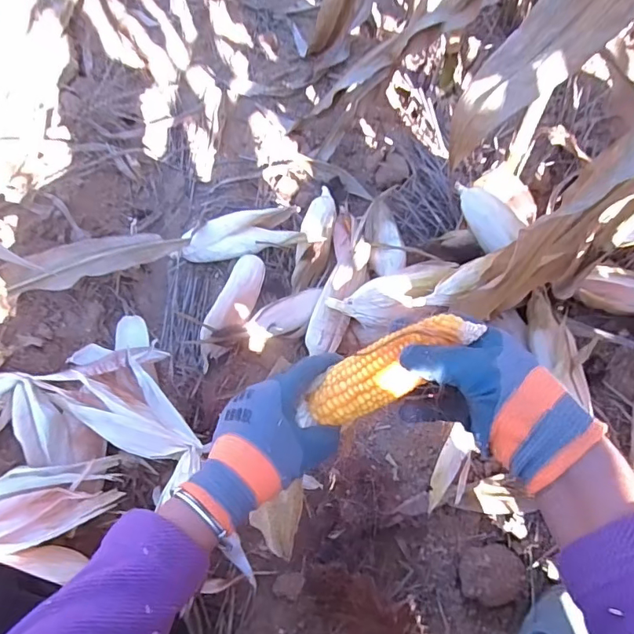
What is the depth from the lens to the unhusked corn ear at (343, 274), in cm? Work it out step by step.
Edge pixels: (347, 211), (310, 355)
Real span across the view ≈ 26.2 cm
Span in the image = √((347 − 310)² + (355 − 211)²) = 149 px
Focal length ≈ 480 px
Distance = focal length × real span / span in the image = 480 × 26.2 / 149 = 84.4 cm
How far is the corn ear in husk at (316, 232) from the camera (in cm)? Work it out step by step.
Edge pixels: (325, 185), (305, 288)
Real span across the view ≈ 20.0 cm
Span in the image = √((325 − 305)² + (288 − 185)²) = 105 px
Distance = focal length × real span / span in the image = 480 × 20.0 / 105 = 91.4 cm
